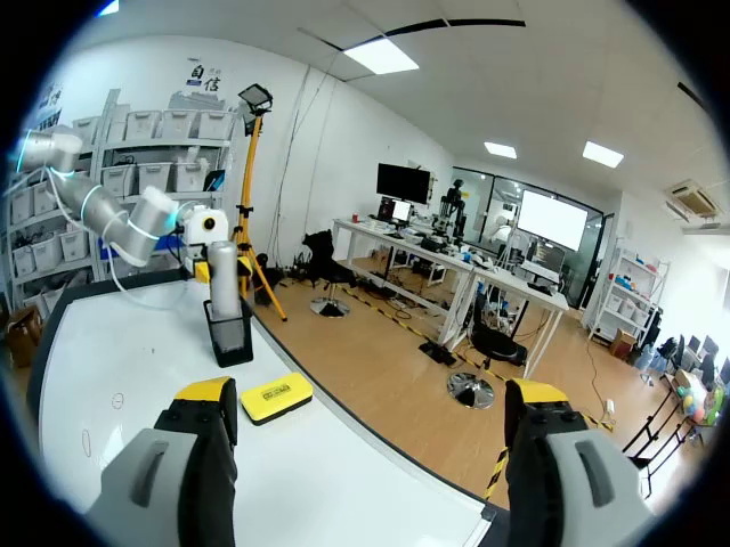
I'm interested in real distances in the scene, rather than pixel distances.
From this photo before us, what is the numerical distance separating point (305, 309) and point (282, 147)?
177.5 centimetres

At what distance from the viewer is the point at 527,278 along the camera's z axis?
70.20 inches

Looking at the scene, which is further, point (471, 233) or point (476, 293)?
point (471, 233)

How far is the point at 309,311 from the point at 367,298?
0.746 metres

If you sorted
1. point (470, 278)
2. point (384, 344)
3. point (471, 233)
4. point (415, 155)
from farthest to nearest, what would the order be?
point (471, 233) > point (415, 155) > point (384, 344) > point (470, 278)

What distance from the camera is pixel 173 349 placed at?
0.332 m

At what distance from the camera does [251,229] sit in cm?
233.1

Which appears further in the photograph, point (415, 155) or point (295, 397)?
point (415, 155)

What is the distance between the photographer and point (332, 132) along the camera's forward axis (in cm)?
264.9

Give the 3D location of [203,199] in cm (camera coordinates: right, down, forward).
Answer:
(-156.3, -73.8, 175.8)

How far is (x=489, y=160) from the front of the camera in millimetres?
4587

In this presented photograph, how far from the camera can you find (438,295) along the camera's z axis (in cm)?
316.1

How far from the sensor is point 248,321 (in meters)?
0.358

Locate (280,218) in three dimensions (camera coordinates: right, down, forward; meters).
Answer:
(-1.048, -0.700, 2.569)

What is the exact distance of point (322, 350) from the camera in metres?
1.681

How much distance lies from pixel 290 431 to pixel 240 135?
2.558m

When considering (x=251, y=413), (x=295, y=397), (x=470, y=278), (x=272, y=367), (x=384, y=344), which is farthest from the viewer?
(x=384, y=344)

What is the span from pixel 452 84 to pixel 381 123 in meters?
1.397

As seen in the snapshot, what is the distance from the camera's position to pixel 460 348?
6.579 feet

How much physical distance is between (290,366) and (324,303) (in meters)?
1.950

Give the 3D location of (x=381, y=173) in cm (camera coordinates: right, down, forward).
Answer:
(11.5, -117.2, 249.8)

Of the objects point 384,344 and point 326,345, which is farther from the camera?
point 384,344

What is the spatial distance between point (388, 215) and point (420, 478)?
2527 mm
